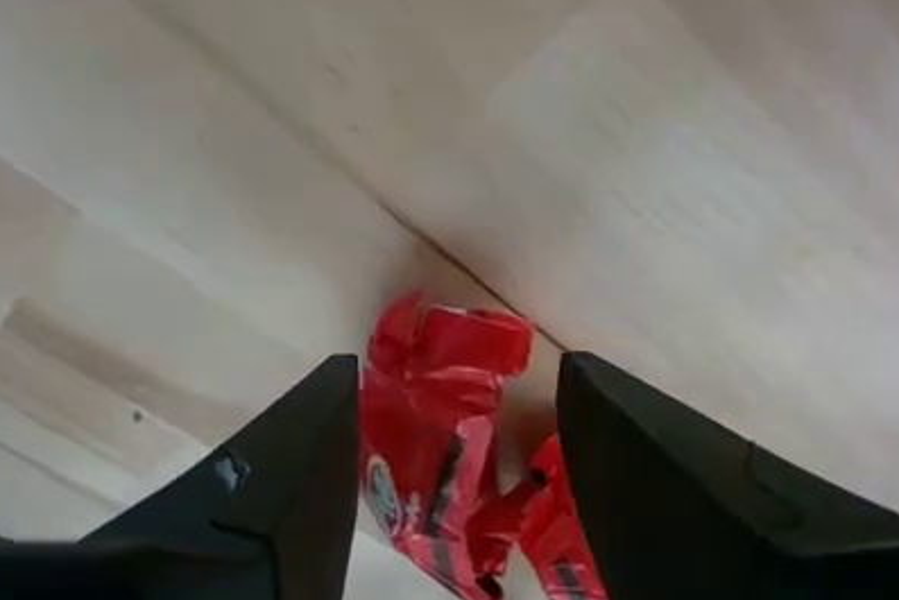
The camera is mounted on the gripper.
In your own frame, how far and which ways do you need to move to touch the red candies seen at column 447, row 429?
Left by 4 millimetres, then down by 7 millimetres, then forward by 1 millimetre
